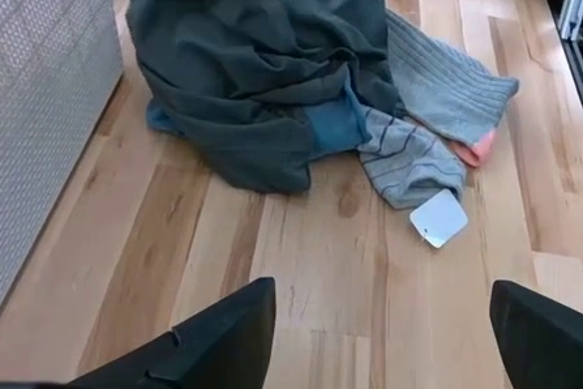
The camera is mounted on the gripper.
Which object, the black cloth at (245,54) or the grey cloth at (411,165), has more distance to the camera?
The grey cloth
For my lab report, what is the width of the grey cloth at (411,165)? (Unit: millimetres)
92 millimetres
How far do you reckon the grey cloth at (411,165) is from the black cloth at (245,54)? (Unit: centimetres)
15.6 centimetres
